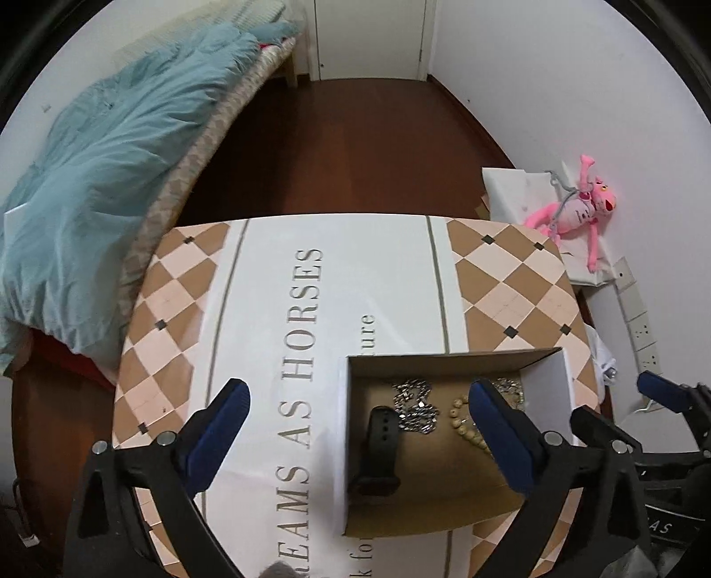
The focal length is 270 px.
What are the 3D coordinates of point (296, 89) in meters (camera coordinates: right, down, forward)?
(-0.455, -1.588, 1.538)

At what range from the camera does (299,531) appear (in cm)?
17.1

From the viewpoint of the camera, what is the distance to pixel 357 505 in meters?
0.182

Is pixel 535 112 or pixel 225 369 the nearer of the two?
pixel 225 369

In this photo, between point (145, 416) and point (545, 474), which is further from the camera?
point (145, 416)

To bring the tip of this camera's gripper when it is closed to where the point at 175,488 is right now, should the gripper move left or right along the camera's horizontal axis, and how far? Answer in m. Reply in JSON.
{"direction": "left", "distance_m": 0.045}

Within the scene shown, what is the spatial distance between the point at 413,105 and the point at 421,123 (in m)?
0.297

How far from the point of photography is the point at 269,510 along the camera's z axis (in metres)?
0.178

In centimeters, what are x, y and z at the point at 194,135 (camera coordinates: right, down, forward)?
(-34.9, -35.6, 42.5)

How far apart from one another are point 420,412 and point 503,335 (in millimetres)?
119

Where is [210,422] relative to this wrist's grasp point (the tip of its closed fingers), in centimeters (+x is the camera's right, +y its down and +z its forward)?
(-5.0, 0.6, -5.3)

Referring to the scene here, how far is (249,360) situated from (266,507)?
14.1 cm

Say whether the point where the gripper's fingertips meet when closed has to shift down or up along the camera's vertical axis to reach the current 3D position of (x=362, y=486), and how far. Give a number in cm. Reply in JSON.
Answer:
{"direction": "down", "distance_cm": 9.1}

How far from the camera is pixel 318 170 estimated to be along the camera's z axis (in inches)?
40.94

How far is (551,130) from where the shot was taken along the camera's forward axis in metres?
0.662

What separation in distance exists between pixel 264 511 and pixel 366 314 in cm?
21.3

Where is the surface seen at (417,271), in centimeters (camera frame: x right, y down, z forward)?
(6.4, -3.3, 28.5)

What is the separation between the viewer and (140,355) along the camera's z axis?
236 millimetres

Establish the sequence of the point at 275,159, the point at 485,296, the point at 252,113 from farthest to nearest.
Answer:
the point at 252,113, the point at 275,159, the point at 485,296

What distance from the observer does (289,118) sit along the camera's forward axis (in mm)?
1289

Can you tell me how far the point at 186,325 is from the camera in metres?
0.254

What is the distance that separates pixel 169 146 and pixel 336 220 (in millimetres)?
364

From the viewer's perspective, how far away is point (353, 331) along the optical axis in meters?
0.256

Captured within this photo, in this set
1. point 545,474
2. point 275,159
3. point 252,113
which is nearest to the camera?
point 545,474

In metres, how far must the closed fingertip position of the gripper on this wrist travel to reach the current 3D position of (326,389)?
0.112

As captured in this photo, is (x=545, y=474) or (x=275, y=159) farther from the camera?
(x=275, y=159)

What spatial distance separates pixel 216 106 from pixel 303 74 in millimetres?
1660
